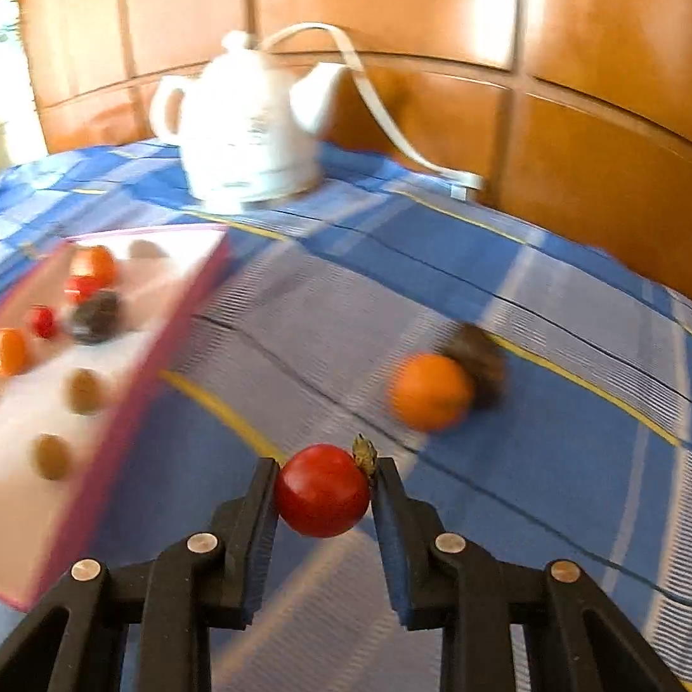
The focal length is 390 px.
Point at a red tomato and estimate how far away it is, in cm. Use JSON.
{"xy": [320, 490], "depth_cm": 10.0}
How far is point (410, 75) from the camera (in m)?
0.360
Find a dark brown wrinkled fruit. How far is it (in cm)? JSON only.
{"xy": [95, 321], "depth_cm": 23.0}
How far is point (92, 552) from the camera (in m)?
0.147
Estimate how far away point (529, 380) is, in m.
0.222
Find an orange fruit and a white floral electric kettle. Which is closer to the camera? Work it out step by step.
Orange fruit: at (429, 387), depth: about 18.2 cm
White floral electric kettle: at (250, 124), depth: about 31.3 cm
Compare the depths: 18.2 < 31.3
Closer to the camera: orange fruit
